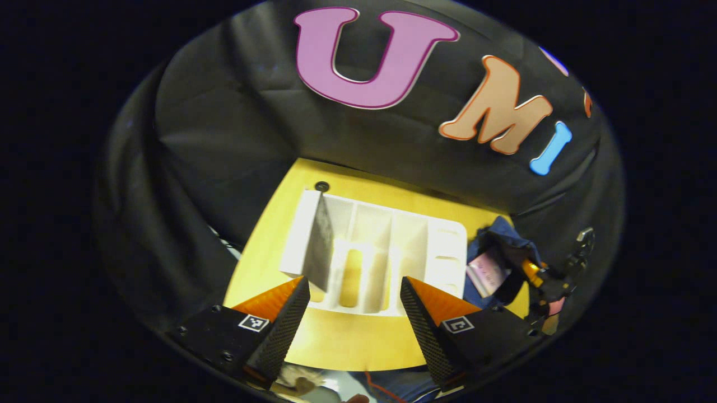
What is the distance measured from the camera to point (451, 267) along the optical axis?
1.079 ft

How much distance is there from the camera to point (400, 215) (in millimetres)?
368

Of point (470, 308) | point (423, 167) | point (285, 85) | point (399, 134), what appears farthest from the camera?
point (423, 167)

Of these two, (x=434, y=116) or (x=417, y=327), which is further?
(x=434, y=116)

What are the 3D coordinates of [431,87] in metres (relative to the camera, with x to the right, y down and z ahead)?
(0.144, -0.275, 0.272)

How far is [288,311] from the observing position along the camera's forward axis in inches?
3.41

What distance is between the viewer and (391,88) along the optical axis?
286 millimetres

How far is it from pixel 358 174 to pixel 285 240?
1.302 ft

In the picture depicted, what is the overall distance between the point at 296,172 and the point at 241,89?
1.299ft

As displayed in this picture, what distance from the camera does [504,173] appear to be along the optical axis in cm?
46.3

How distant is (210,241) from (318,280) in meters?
0.539

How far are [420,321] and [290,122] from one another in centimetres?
53.0

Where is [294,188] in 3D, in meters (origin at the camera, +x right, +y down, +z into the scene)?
(-0.224, -0.063, 0.572)

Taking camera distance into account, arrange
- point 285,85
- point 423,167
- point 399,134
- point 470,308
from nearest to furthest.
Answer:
point 470,308 < point 285,85 < point 399,134 < point 423,167

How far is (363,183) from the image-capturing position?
665 millimetres

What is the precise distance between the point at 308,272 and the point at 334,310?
228 mm

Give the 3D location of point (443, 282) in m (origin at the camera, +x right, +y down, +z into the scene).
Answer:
(0.171, 0.181, 0.309)

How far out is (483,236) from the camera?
53.3 centimetres

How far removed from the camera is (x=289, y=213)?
0.504 meters

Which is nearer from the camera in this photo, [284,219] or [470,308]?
[470,308]

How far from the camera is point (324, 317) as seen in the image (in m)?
0.353

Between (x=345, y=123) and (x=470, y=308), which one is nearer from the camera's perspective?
(x=470, y=308)

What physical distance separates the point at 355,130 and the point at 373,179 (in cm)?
28.9
